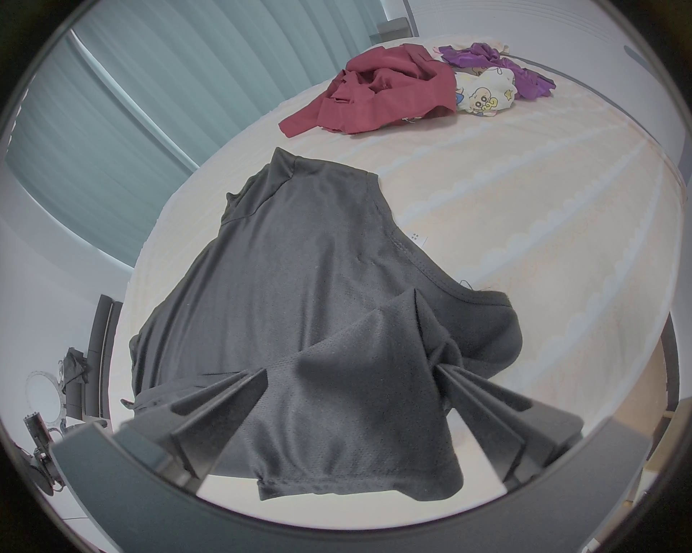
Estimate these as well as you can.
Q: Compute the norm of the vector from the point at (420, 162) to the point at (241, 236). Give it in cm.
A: That's roughly 25.1 cm.
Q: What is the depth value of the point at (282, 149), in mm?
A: It's 245 mm away.
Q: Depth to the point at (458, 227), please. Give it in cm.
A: Estimated at 13.9 cm.
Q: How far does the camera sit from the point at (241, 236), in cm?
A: 24.0 cm, roughly.
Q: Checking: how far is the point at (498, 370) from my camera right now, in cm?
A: Looks like 8.6 cm.
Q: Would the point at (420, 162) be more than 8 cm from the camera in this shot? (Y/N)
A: Y.
